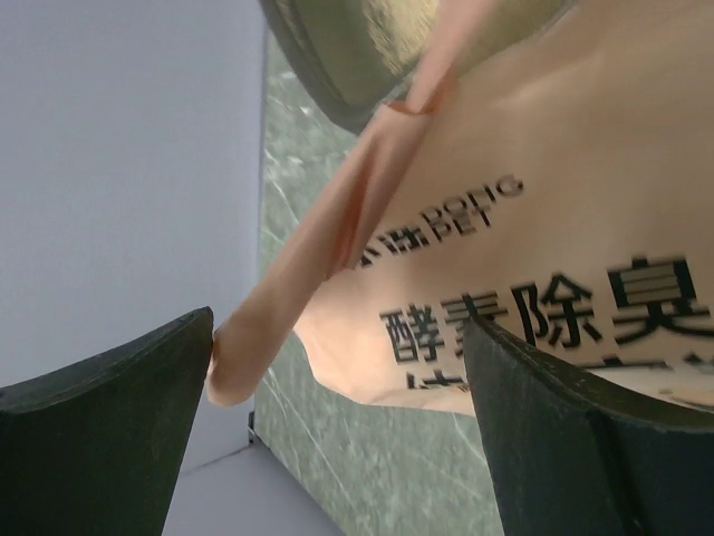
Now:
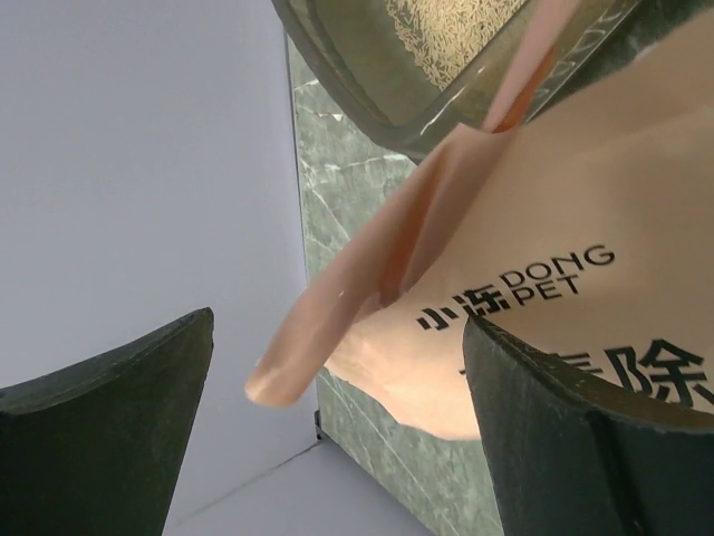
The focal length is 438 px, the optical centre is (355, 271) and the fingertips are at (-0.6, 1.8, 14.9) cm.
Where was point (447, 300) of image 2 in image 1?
[372, 241]
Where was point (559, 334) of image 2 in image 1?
[473, 273]
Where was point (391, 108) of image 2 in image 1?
[352, 95]
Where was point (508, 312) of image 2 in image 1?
[427, 248]
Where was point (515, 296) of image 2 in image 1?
[434, 232]
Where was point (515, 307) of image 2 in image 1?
[434, 244]
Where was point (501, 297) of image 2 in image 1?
[421, 233]
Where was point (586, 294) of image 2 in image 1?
[497, 227]
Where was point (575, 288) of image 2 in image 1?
[487, 221]
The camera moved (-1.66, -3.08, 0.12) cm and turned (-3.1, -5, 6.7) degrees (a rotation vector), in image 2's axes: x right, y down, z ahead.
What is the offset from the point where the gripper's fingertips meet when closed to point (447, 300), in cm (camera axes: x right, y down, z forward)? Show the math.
In image 1: (372, 241)
Lens distortion: small
Corrected for the turn = (372, 241) rotated by (3.1, 5, -6.7) degrees = (406, 213)
Disparity in y = 213 − 300 = -87 px
Pixels from centre = 213 − 271 = -58 px
Depth = (focal length × move down − pixels from centre × move ahead) ÷ disparity = (438 × (-3.08) − (-58) × 0.12) ÷ (-87) = (-1349.04 − (-6.96)) ÷ (-87) = -1342.08 ÷ (-87) = 15.4 cm
Right of the camera = (x − centre x) × depth ÷ focal length = (447 − 355) × 15.4 ÷ 438 = 3.2 cm
Down from the camera = (y − centre y) × depth ÷ focal length = (300 − 271) × 15.4 ÷ 438 = 1.0 cm
From the fingertips = (right, down, depth) − fingertips = (3.2, 1.0, 15.4) − (-0.6, 1.8, 14.9) = (3.8, -0.8, 0.5) cm
Between the fingers? maybe
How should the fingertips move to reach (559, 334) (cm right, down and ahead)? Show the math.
In image 1: (473, 273)
Lens distortion: small
Corrected for the turn = (473, 273) rotated by (3.1, 5, -6.7) degrees = (513, 233)
Disparity in y = 233 − 334 = -101 px
Pixels from centre = 233 − 271 = -38 px
Depth = (focal length × move down − pixels from centre × move ahead) ÷ disparity = (438 × (-3.08) − (-38) × 0.12) ÷ (-101) = (-1349.04 − (-4.56)) ÷ (-101) = -1344.48 ÷ (-101) = 13.3 cm
Right of the camera = (x − centre x) × depth ÷ focal length = (559 − 355) × 13.3 ÷ 438 = 6.2 cm
Down from the camera = (y − centre y) × depth ÷ focal length = (334 − 271) × 13.3 ÷ 438 = 1.9 cm
From the fingertips = (right, down, depth) − fingertips = (6.2, 1.9, 13.3) − (-0.6, 1.8, 14.9) = (6.8, 0.1, -1.6) cm
Between the fingers? no
